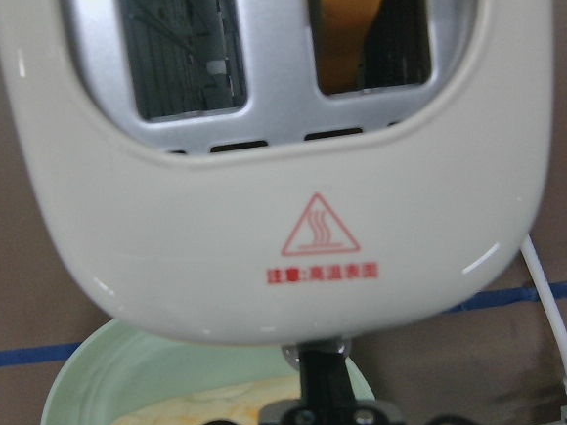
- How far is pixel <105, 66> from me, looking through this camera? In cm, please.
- Pixel <105, 66> sits 10.2 centimeters from the camera.
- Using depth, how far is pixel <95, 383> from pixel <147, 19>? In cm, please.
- The segment joining pixel <95, 383> and pixel <147, 19> has a length of 21.8 centimeters.
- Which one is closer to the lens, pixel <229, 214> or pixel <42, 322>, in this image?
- For pixel <229, 214> versus pixel <42, 322>, closer to the camera is pixel <229, 214>.
